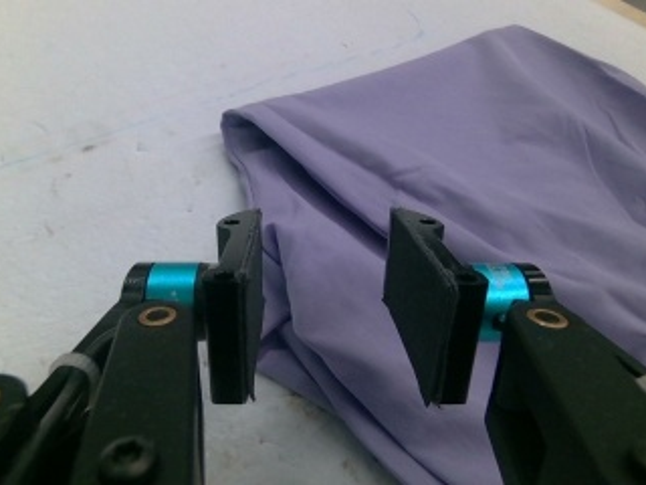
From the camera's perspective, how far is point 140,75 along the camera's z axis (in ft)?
0.634

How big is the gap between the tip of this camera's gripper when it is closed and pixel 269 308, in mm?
22

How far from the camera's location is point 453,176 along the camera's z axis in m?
0.189

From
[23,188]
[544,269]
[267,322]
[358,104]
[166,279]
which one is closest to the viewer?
[166,279]

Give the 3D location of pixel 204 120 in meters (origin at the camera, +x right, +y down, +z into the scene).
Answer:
(-0.051, -0.052, 0.185)

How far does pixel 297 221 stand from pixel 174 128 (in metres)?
0.071

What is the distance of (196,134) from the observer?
0.178 m

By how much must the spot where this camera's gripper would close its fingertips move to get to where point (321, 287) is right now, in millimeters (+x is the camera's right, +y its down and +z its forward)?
(-1, 6, 13)

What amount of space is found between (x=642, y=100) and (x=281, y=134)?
20.6 centimetres

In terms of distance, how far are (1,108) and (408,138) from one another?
0.561 feet

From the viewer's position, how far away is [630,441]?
0.170ft

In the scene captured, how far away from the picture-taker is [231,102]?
0.196m

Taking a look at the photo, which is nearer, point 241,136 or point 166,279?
point 166,279

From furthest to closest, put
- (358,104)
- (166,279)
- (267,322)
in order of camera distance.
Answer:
(358,104), (267,322), (166,279)

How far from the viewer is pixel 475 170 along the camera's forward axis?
20.1 centimetres

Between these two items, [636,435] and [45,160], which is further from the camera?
[45,160]

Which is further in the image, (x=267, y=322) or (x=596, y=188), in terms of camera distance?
(x=596, y=188)

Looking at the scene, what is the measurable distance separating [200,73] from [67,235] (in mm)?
106

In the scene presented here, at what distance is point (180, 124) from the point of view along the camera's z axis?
0.588 ft

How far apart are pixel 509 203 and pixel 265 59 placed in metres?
0.136

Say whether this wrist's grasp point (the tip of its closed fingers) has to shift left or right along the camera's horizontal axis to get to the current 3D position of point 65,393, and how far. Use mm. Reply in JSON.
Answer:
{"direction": "left", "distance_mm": 37}

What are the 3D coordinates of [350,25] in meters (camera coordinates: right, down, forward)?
(0.016, -0.131, 0.266)

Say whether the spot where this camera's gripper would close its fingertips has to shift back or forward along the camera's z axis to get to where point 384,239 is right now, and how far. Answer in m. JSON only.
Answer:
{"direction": "forward", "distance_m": 0.052}

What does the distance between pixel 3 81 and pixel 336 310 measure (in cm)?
17.0

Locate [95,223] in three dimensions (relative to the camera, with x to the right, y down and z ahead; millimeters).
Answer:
(-76, -6, 141)

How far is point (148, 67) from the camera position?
0.198 meters

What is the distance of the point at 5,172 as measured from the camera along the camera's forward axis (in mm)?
145
